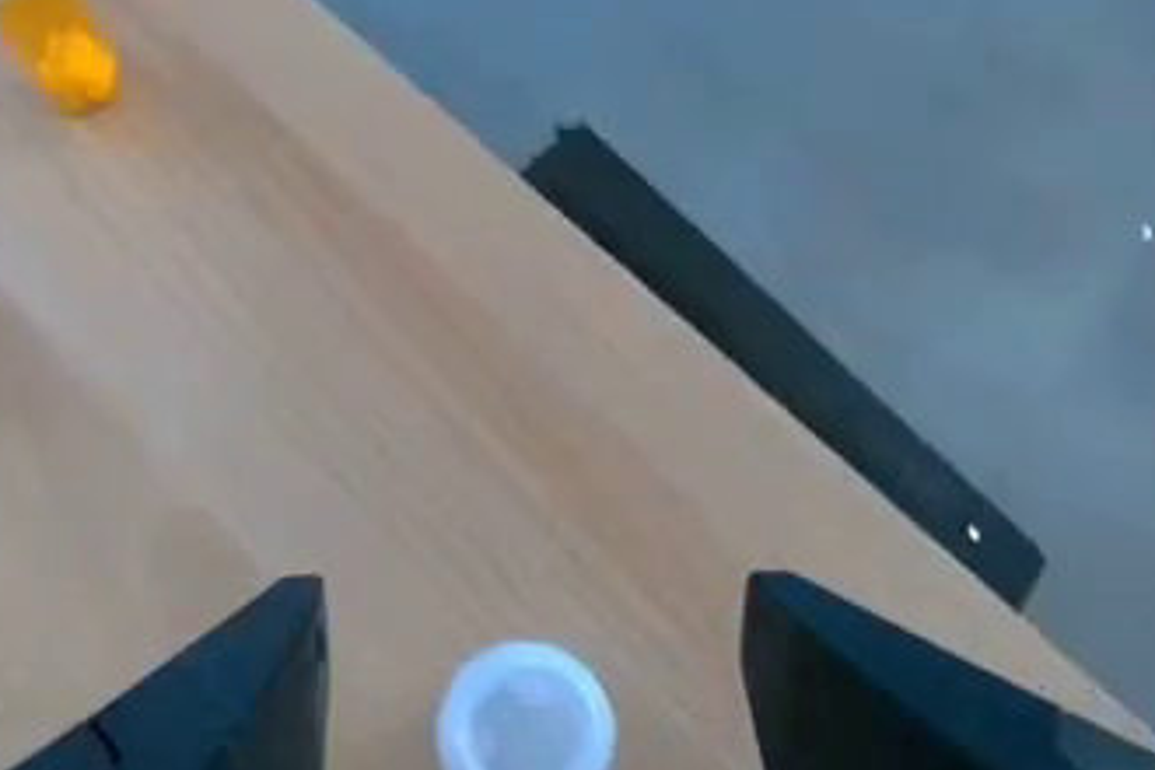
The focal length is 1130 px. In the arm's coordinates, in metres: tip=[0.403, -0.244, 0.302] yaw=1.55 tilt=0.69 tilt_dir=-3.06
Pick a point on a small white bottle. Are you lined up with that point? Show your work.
Small white bottle: pixel (526, 736)
Spot straight below the gripper: (554, 706)
Error right in the picture ≈ -0.005 m
Error up in the picture ≈ -0.005 m
Picture right, in the arm's axes = (cos(yaw), sin(yaw)) = (cos(1.55), sin(1.55)) = (0.021, 1.000)
Picture up, in the arm's axes = (-sin(yaw), cos(yaw)) = (-1.000, 0.021)
Move = error right × picture right + error up × picture up = -0.005 × (0.021, 1.000) + (-0.005) × (-1.000, 0.021) = (0.005, -0.005) m
New position = tip + move = (0.403, -0.244) + (0.005, -0.005) = (0.408, -0.249) m
Distance to move = √(0.005² + (-0.005)²) = 0.007 m
Lined up (within 0.02 m)? 0.007 < 0.02, so yes
